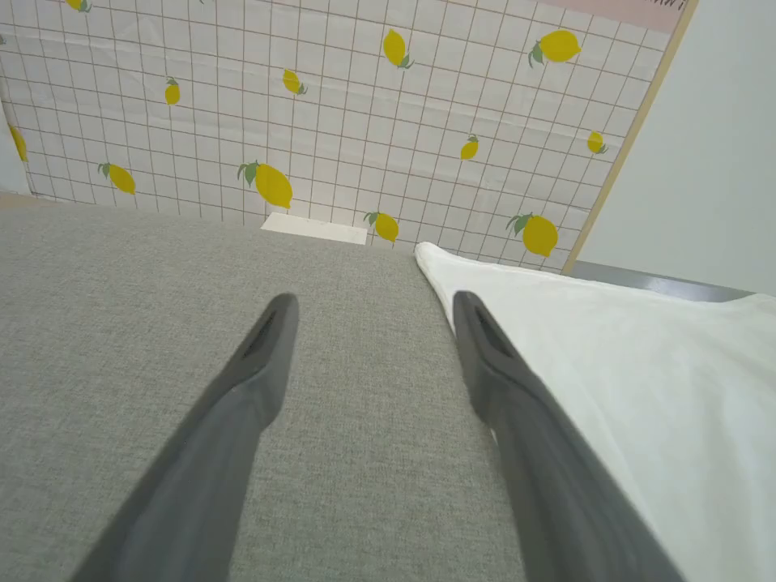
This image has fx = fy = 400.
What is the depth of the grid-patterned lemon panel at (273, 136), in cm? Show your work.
True size ~ 126.9 cm
Edge pixels: (23, 136), (632, 136)
Size in pixels = 632 - 23 = 609 px
Depth = focal length * true size / size in pixels = 400 * 126.9 / 609 = 83.3 cm
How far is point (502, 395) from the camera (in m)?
0.079
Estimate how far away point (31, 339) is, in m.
0.219
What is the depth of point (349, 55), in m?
0.715
